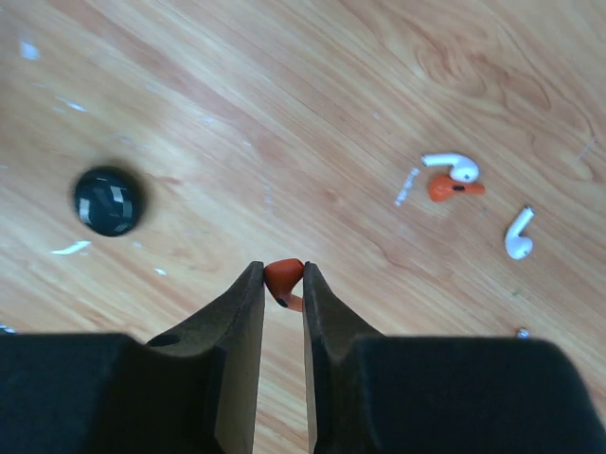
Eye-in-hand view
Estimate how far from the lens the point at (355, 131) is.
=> I'd estimate 22.4 cm.
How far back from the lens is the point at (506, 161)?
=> It's roughly 21.9 cm from the lens.
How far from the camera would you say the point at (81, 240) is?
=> Estimated at 27.5 cm.
